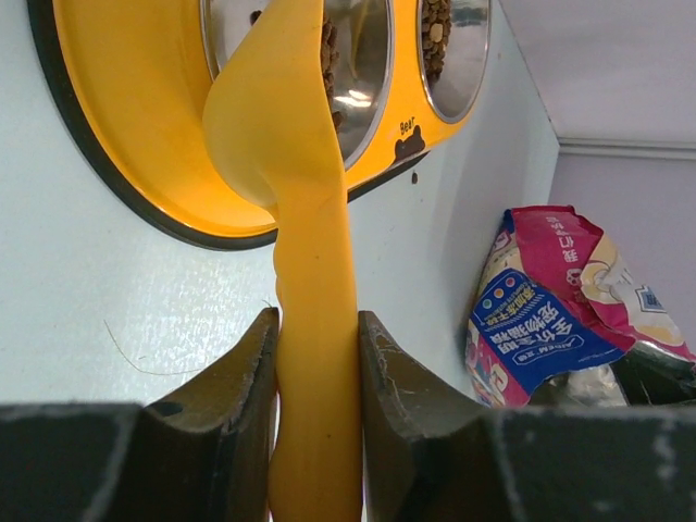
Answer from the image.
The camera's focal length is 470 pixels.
**Tell me the distance between pixel x=444, y=419 and pixel x=106, y=151. Give it in centimeters. Roughly is fine.**
18 cm

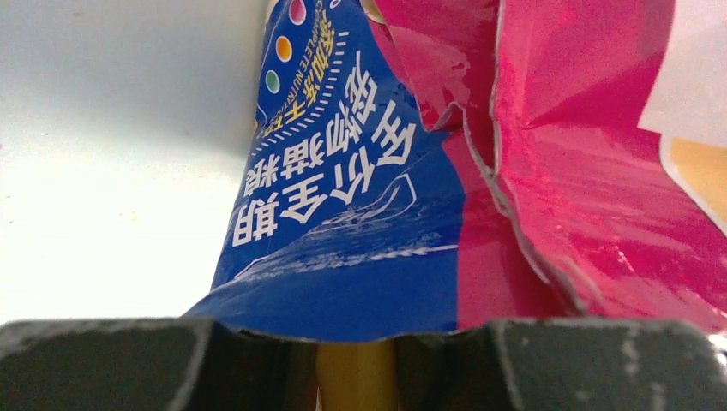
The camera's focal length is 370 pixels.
**Tell me the distance between pixel x=182, y=112 and pixel x=37, y=169. Give it in centimeters. Roughly is fine.**
6 cm

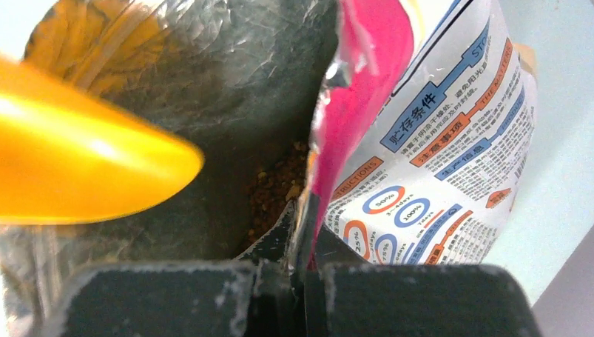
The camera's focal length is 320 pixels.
**Tell me the distance between pixel x=244, y=278 and pixel x=563, y=267. Give it in centimeters. Roughly is fine.**
64 cm

